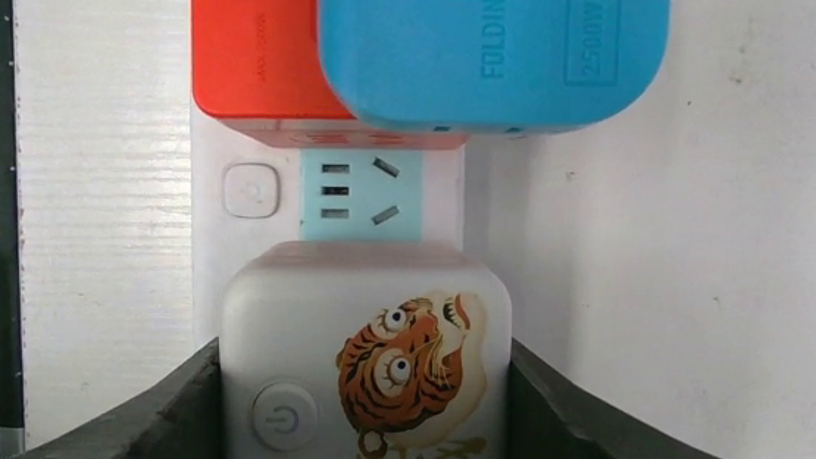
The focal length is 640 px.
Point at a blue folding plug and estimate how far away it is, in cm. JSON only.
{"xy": [491, 22], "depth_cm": 9.7}
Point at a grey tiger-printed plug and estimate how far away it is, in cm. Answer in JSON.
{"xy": [366, 390], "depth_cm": 12.0}
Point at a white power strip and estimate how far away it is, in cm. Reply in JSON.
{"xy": [253, 190], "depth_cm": 18.6}
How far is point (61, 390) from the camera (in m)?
0.218
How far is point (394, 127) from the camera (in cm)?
10.5
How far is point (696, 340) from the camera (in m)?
0.205
